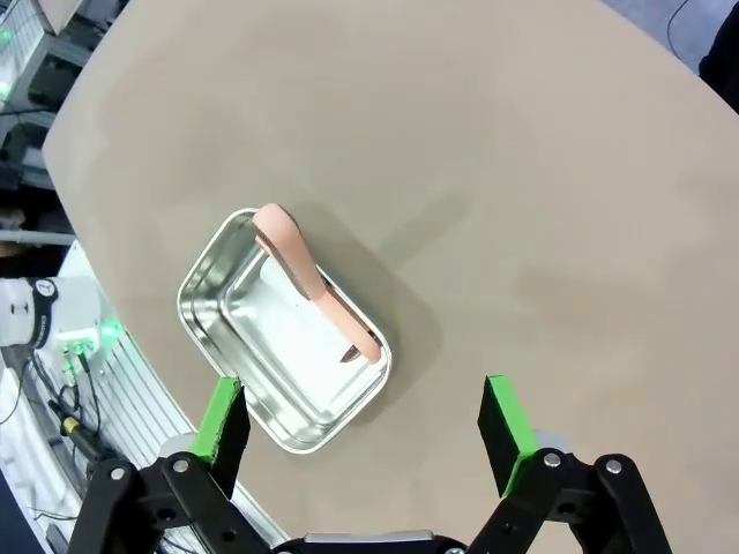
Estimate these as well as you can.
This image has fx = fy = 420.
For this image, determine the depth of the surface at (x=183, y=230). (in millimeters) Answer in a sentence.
That's 423 mm.

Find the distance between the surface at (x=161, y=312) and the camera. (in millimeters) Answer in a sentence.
I'd say 432 mm.

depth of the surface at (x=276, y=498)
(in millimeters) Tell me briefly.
Somewhere near 381 mm.

